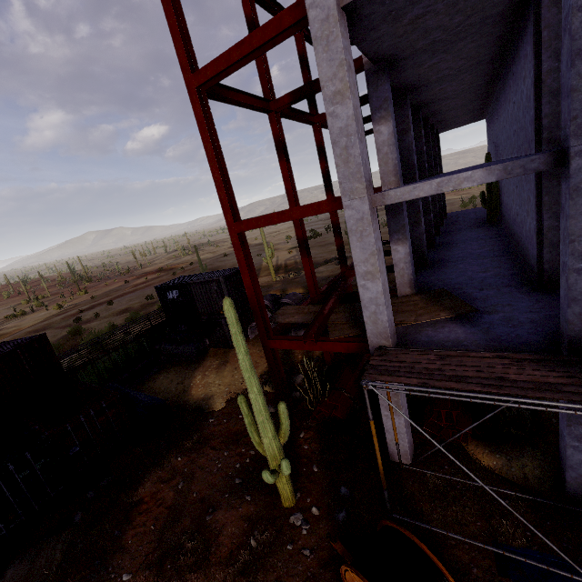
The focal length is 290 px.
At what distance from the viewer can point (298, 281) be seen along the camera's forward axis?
3170 centimetres

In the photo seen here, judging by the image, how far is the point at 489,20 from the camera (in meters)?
7.99

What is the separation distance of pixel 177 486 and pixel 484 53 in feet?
60.4

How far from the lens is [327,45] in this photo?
5.96 meters

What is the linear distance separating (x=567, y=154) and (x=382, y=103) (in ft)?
19.5

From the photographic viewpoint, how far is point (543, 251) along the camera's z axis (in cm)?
872

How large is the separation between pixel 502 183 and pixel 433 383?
16.5 m

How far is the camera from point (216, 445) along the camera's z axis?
11422 millimetres

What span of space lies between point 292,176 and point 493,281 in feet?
28.2

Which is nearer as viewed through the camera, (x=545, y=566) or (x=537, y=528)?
(x=545, y=566)

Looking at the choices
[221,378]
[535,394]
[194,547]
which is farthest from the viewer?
[221,378]

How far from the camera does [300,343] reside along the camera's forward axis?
9250 millimetres

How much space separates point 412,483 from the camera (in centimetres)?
811

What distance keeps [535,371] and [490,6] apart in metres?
8.83

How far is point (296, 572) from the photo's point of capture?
677 centimetres

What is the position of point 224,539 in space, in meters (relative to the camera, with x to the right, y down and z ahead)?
(-1.77, 6.57, 7.69)

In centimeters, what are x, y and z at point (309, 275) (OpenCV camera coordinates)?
(83, -67, 1292)

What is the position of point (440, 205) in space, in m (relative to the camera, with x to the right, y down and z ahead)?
(11.97, -6.88, 23.28)

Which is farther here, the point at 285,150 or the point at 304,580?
the point at 285,150

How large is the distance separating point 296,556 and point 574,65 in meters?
11.1

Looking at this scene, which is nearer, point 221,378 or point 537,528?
point 537,528

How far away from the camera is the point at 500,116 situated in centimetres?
1534

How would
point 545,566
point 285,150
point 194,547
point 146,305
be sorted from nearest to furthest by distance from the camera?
point 545,566 < point 194,547 < point 285,150 < point 146,305
